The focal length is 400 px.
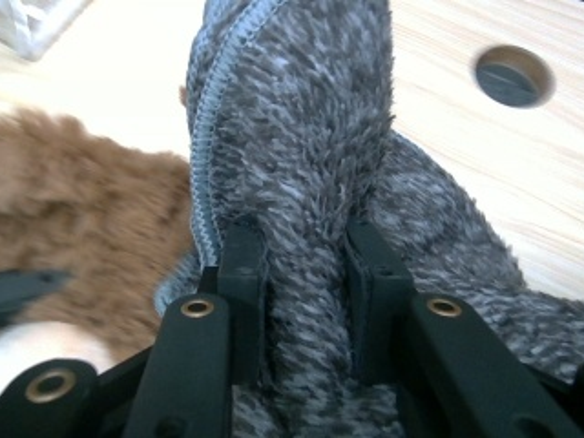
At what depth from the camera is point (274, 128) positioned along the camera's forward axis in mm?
85

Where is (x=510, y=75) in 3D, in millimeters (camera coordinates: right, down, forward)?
(143, -94, 271)

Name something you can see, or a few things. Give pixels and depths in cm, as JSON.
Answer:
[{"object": "grey knit", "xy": [296, 119], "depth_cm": 8.5}]

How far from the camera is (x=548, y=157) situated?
0.245 m

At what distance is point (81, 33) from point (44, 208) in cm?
20.4

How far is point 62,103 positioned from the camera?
0.240m

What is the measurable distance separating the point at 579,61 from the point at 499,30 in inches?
2.11

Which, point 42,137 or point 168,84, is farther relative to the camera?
point 168,84

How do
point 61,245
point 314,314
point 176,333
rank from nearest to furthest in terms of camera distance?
point 176,333, point 314,314, point 61,245

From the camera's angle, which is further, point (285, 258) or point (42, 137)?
point (42, 137)

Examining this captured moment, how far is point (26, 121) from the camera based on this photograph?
0.120 metres

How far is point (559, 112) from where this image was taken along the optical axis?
10.11 inches

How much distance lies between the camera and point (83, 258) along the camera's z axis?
112mm

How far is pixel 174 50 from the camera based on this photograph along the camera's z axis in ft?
0.851

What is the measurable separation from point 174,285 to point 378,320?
0.047 meters

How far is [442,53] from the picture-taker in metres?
0.269

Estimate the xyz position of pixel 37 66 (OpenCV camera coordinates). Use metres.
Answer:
(-0.169, -0.101, 0.249)

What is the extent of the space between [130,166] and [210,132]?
0.050m
